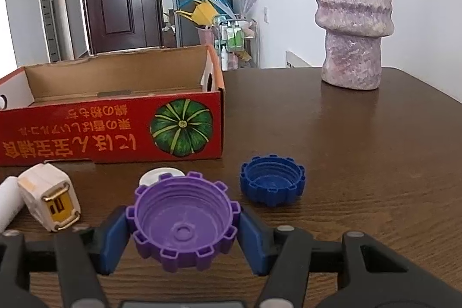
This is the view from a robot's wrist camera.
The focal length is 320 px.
Operator: Nudging the cardboard box seen at (145,105) so it sits further from the image's vertical centre line means moving it which way, left or right?
Robot: Left
Operator: Which side of the purple toothed lid, left or right in the image, would need padding to protect it from a sideways knock against the blue cap seen at (272,181)?
Robot: Right
Operator: From the camera, which is not to the right of the other, the blue cap seen at (272,181) or the purple toothed lid?
Robot: The purple toothed lid
